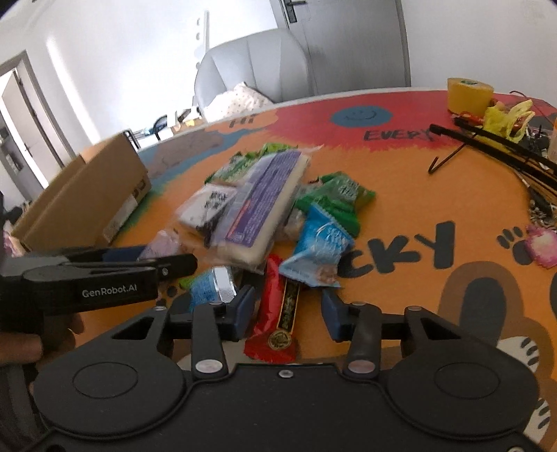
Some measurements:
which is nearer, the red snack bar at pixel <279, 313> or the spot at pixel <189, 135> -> The red snack bar at pixel <279, 313> is closest.
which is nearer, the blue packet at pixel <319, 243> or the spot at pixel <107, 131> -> The blue packet at pixel <319, 243> is closest.
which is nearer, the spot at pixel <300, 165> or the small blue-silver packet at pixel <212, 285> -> The small blue-silver packet at pixel <212, 285> is closest.
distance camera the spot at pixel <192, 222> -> That's 22.9 cm.
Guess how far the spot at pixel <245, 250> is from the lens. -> Roughly 18.3 cm.
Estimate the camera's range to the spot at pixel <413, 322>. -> Somewhere near 7.7 cm.
